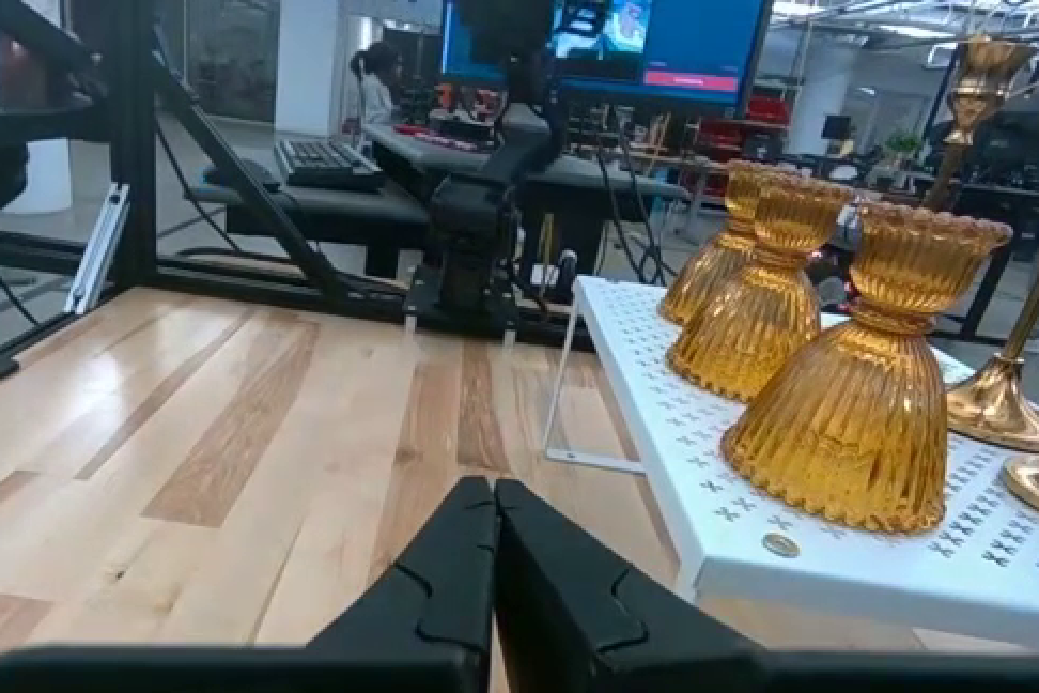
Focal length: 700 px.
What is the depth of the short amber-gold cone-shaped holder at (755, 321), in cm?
28.6
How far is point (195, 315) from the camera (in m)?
0.696
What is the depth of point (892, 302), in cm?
22.0
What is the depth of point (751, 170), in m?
0.372
